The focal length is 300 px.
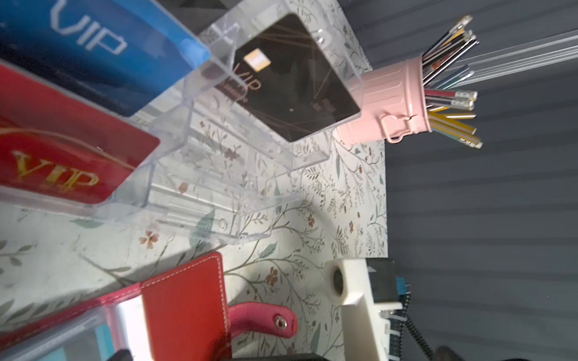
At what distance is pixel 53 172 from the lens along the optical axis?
11.1 cm

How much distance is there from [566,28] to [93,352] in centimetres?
80.7

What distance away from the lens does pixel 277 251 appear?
27.1cm

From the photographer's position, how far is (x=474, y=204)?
60.5 centimetres

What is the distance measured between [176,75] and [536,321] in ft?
2.197

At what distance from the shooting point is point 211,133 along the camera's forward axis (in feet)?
0.703

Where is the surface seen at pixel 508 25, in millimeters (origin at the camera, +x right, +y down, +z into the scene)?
(401, -263, 568)

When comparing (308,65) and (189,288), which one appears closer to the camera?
(308,65)

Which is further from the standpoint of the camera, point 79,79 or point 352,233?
point 352,233

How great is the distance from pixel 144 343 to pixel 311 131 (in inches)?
6.00

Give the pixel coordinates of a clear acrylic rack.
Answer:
(223, 185)

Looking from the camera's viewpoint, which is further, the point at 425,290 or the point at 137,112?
the point at 425,290

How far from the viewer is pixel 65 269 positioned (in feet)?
0.421

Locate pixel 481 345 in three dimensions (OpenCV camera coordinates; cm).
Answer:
(35.1, 28.4, 54.4)

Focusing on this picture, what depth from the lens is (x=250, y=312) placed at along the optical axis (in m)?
0.215

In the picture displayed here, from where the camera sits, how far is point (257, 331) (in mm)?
216

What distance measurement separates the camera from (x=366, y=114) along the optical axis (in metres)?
0.400

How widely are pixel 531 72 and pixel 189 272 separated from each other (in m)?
0.739
